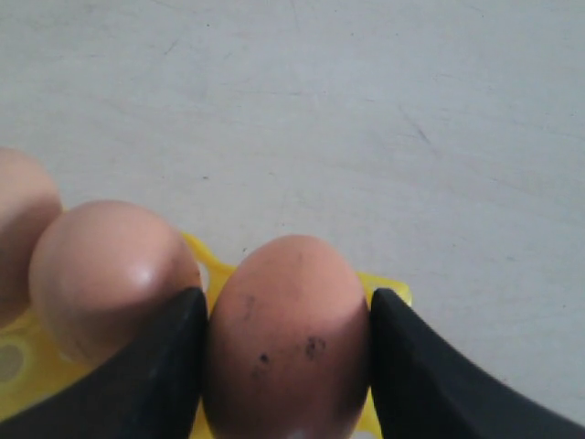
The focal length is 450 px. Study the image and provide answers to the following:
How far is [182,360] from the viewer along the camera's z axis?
0.310 ft

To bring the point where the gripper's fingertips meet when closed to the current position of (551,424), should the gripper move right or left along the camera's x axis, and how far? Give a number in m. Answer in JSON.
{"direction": "right", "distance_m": 0.037}

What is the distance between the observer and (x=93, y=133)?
210mm

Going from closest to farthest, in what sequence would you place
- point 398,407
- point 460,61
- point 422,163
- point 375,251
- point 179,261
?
point 398,407
point 179,261
point 375,251
point 422,163
point 460,61

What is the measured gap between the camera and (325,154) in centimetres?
20.8

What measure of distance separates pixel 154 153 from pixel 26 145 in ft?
0.190

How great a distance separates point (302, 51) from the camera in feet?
0.775

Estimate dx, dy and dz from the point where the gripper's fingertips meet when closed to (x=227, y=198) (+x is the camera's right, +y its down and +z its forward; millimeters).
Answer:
(-27, -33, 76)

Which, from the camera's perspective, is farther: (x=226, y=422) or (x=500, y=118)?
(x=500, y=118)

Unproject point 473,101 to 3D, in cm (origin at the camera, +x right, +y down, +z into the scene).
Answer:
(9.0, -4.9, 22.3)

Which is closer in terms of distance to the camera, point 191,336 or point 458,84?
point 191,336

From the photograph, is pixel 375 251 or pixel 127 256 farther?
pixel 375 251

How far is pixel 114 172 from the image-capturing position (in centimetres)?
20.1

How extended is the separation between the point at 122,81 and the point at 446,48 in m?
0.167

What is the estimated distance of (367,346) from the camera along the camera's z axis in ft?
0.351

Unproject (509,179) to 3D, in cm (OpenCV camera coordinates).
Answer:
(9.8, -1.0, 20.3)

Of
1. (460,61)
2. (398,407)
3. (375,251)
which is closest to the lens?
(398,407)

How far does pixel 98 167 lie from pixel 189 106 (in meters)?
0.051

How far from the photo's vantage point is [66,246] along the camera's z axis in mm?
112

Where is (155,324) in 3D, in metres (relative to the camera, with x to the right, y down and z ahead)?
(-0.028, 0.026, 0.095)

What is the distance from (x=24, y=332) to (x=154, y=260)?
6.3 centimetres

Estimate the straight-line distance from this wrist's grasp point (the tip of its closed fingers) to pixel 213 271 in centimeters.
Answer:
6.2

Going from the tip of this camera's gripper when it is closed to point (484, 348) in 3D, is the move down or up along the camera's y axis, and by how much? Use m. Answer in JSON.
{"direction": "down", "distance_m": 0.023}

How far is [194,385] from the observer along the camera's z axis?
105 millimetres

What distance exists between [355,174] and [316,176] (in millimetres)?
17

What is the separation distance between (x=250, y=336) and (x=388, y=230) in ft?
0.354

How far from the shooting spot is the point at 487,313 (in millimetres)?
176
